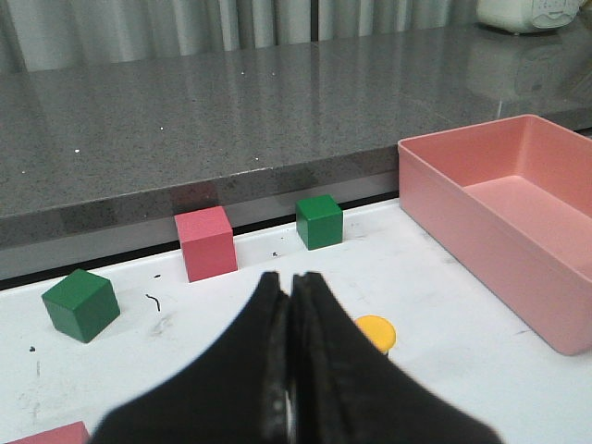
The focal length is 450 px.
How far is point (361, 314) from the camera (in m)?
0.489
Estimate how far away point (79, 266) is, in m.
0.565
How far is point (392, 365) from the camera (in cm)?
7.7
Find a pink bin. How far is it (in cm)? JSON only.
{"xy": [500, 189], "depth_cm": 69.1}
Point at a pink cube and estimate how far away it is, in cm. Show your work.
Location: (204, 230)
Endpoints: (200, 210), (215, 275)
Span in pixels = √((215 - 200)² + (275 - 210)²) = 67 px
Real span ≈ 8.1 cm
Distance from the camera = focal length · real span / span in pixels = 450 · 8.1 / 67 = 54.4 cm
